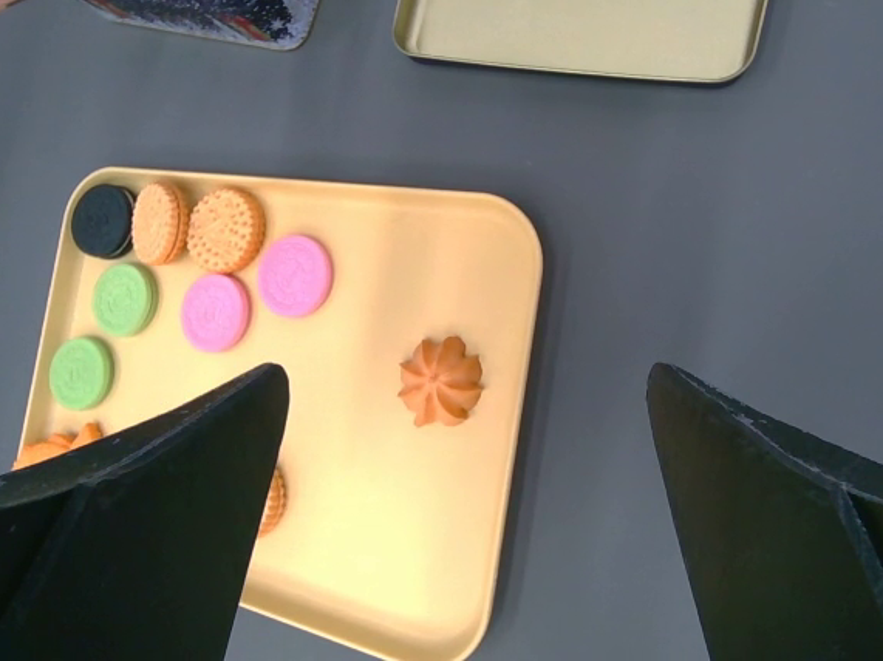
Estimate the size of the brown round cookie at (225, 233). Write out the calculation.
True size: about 4.7 cm
Opposite edges: (225, 189), (225, 272)
Size in the image = 272 - 189 = 83 px
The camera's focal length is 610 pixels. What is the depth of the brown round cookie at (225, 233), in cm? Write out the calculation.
Depth = focal length * true size / size in the image = 610 * 4.7 / 83 = 34.5 cm
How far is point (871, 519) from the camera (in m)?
0.066
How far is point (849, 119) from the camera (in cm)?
25.1
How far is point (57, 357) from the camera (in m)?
0.366
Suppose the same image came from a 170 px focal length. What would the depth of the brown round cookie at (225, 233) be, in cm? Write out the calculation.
Depth = focal length * true size / size in the image = 170 * 4.7 / 83 = 9.6 cm
